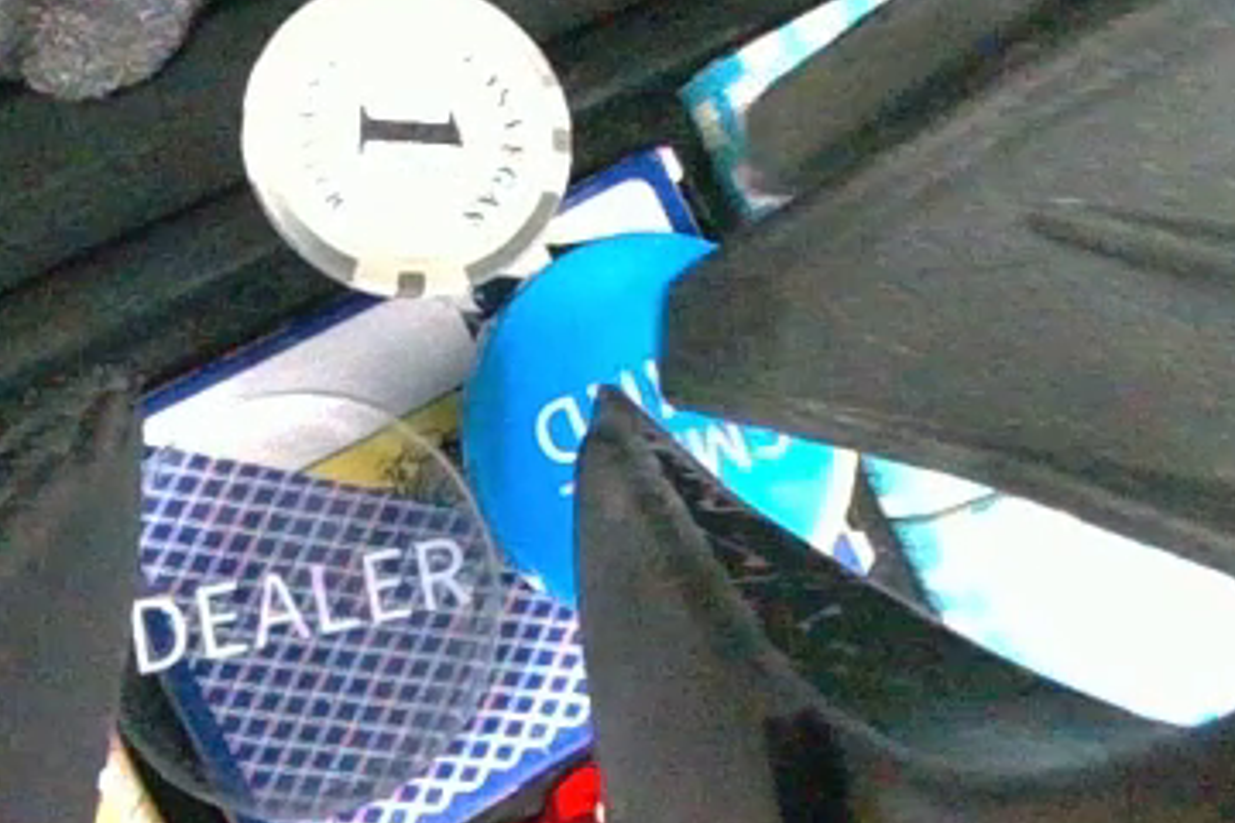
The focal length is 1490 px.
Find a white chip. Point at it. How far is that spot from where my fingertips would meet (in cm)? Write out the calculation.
Where the fingertips would meet: pixel (357, 410), depth ≈ 14.9 cm
White chip: pixel (406, 121), depth ≈ 17.7 cm
Ahead = object depth − fingertip depth = 17.7 − 14.9 = 2.8 cm
Right of the fingertips ≈ 0.5 cm
Down from the fingertips ≈ -3.1 cm
Straight-line distance = √(ahead² + right² + down²) = √(2.8² + 0.5² + (-3.1)²) = 4.2 cm
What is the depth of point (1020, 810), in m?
0.048
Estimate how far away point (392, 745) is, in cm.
18.0
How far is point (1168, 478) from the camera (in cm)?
11.5
